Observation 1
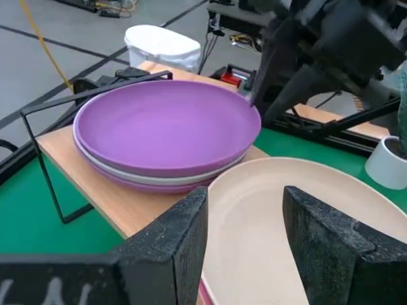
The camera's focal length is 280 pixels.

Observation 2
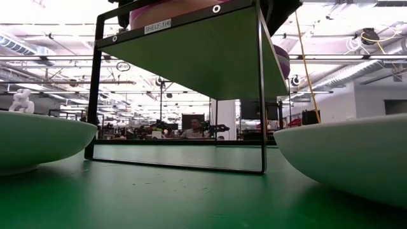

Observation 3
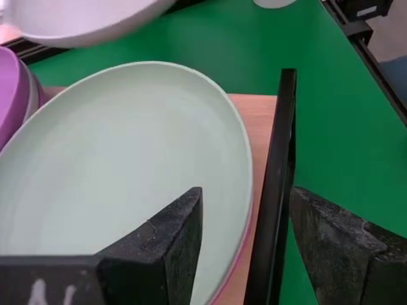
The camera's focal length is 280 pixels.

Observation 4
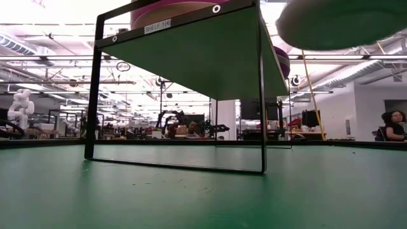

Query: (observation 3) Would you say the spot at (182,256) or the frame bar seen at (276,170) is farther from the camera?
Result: The frame bar seen at (276,170) is deeper.
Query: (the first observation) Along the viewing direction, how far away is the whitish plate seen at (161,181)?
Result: Close to 24.4cm.
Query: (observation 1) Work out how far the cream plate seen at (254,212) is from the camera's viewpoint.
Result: Looks like 26.0cm.
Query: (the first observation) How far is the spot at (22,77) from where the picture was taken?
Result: Estimated at 230.7cm.
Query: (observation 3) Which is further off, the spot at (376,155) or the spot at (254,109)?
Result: The spot at (376,155), it's more distant.
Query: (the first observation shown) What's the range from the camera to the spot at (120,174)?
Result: Close to 24.6cm.
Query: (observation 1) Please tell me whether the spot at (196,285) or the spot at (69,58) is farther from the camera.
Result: The spot at (69,58) is the more distant one.
